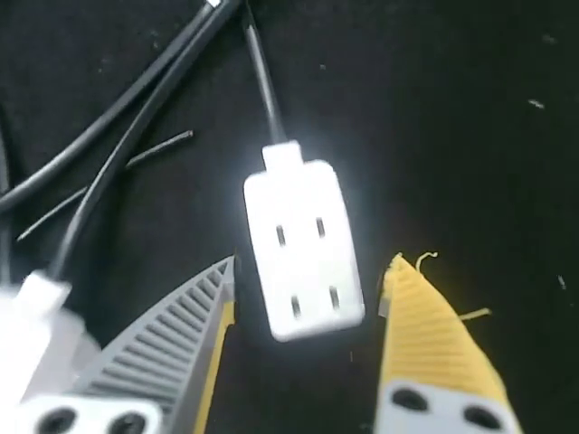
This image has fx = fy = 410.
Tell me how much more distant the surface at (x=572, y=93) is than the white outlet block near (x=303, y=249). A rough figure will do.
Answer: 2 cm
